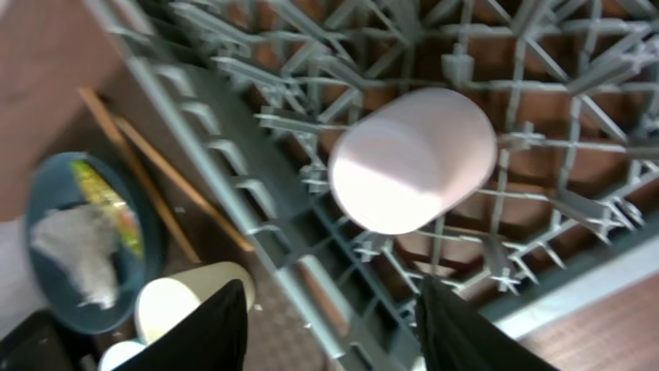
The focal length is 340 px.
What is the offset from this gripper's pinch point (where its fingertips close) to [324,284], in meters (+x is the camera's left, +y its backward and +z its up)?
(0.001, -0.140, -0.036)

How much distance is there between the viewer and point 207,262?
0.359 meters

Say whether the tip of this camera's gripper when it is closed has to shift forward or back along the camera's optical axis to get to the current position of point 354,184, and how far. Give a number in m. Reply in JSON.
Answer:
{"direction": "forward", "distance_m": 0.062}

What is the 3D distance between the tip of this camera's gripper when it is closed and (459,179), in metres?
0.100

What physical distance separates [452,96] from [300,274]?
147 mm

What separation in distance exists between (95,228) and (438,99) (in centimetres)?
40.5

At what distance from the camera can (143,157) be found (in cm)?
37.7

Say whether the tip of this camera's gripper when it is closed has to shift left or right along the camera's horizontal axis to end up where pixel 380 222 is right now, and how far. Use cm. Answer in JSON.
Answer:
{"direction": "right", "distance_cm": 2.5}

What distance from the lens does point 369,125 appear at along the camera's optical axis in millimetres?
155

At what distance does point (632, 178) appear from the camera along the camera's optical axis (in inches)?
8.19

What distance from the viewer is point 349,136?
0.162m

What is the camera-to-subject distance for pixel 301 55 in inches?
11.16

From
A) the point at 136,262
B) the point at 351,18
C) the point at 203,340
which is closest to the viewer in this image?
the point at 203,340

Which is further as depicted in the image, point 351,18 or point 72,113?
point 72,113

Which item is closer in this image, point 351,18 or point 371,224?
point 371,224

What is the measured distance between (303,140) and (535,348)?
0.248 meters

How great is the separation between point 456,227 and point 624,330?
13.0 centimetres

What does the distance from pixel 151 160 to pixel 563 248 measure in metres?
0.397

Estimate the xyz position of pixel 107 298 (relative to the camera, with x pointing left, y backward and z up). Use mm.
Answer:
(253, -383, -132)

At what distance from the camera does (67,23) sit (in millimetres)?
407

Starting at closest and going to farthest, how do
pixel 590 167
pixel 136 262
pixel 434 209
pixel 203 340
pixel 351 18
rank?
pixel 203 340 → pixel 434 209 → pixel 590 167 → pixel 351 18 → pixel 136 262

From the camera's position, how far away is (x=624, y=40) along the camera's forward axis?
0.205 m

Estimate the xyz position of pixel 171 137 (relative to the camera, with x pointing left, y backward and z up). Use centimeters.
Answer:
(16.8, -36.1, 5.0)

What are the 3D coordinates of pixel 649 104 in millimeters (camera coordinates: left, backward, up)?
(-199, -204, 49)

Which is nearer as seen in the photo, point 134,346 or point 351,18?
point 351,18

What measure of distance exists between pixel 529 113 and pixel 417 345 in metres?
0.193

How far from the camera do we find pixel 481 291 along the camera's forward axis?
0.856 feet
